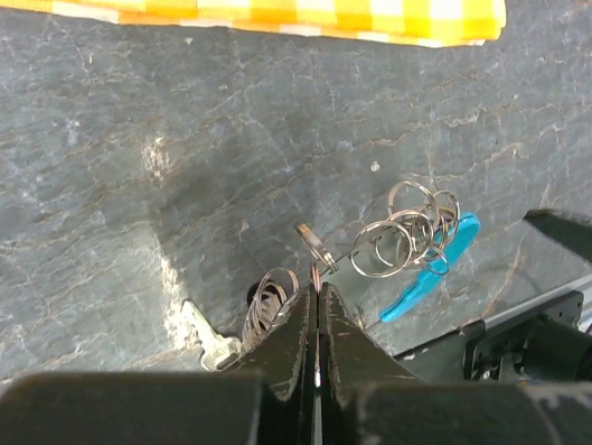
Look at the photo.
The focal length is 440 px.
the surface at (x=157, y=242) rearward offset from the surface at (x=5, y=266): 1.2 inches.
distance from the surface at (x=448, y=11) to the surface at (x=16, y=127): 9.9 inches.
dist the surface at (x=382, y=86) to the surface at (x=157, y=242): 6.5 inches.
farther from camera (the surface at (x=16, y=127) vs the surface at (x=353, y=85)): The surface at (x=353, y=85).
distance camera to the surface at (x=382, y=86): 10.9 inches.
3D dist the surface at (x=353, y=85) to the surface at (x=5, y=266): 7.9 inches.
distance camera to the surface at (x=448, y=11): 11.0 inches.
